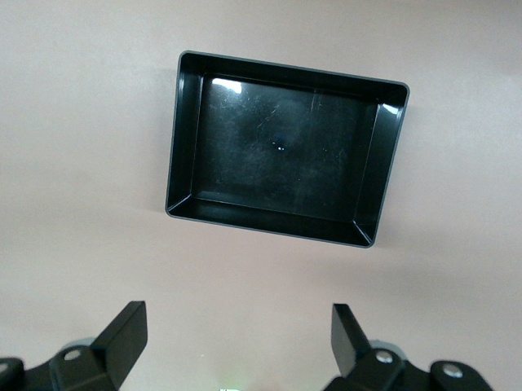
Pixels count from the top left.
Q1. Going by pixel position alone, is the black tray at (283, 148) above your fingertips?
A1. yes

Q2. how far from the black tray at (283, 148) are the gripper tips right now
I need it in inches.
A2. about 16.4 inches

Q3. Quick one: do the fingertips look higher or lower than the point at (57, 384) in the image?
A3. higher

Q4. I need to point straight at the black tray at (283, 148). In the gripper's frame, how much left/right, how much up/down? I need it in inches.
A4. 2.0 inches to the right; 3.9 inches up

